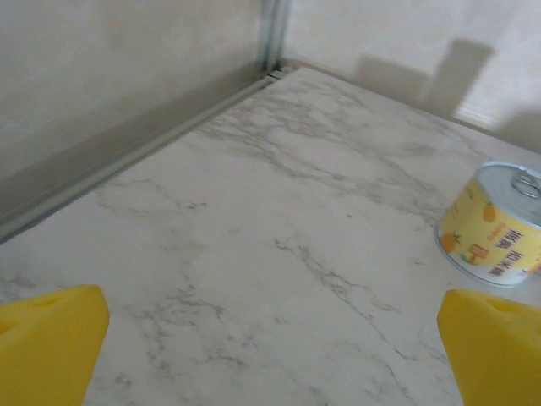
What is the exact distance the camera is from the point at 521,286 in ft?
0.816

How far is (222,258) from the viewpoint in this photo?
23.0 centimetres

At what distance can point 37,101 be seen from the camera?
257 millimetres

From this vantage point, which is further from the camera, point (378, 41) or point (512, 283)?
point (378, 41)

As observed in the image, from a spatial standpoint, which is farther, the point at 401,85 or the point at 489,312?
the point at 401,85

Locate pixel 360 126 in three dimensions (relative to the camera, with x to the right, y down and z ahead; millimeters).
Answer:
(108, -89, 392)

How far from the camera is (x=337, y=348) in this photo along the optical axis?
0.638 ft

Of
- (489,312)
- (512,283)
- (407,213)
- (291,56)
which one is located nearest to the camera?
(489,312)

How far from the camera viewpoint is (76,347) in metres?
0.079

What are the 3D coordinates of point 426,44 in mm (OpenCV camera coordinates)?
(203, -203, 423)

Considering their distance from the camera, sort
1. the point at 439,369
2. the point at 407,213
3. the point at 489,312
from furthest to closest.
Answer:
the point at 407,213 > the point at 439,369 > the point at 489,312

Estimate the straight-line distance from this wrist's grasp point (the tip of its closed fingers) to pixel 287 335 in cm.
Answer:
11.3

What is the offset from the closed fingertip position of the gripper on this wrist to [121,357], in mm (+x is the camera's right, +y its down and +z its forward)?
(-80, 53, 79)

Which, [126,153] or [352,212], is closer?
[352,212]

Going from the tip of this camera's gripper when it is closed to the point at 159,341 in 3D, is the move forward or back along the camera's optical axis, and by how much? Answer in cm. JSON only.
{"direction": "forward", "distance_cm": 8.8}

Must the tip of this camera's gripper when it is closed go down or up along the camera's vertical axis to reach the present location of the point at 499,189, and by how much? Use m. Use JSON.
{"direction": "up", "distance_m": 0.038}

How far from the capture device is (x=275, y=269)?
0.229 meters

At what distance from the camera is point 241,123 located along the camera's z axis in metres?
0.361

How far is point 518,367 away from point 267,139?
29.6 centimetres

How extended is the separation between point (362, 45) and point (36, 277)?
463mm

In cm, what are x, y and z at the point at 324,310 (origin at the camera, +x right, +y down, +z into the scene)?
(3.5, 7.0, 21.1)

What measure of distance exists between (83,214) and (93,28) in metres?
0.154

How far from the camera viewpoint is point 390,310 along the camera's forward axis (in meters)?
0.218

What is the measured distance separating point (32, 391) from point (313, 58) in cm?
52.8

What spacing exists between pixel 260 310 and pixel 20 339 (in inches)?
6.10

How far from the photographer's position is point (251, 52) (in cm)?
49.5

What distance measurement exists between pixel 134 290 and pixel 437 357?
189 mm
